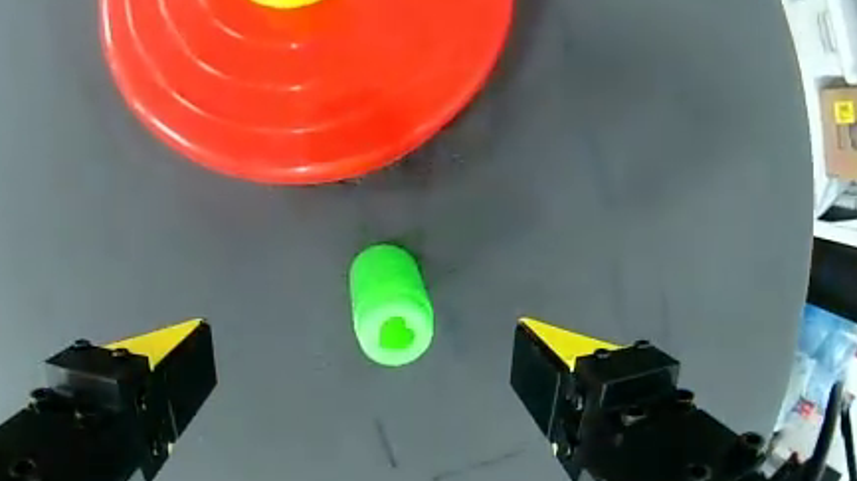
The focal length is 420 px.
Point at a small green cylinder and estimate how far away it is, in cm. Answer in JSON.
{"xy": [390, 301], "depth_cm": 11.5}
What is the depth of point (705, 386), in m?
0.175
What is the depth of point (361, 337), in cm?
11.5
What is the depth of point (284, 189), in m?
0.161
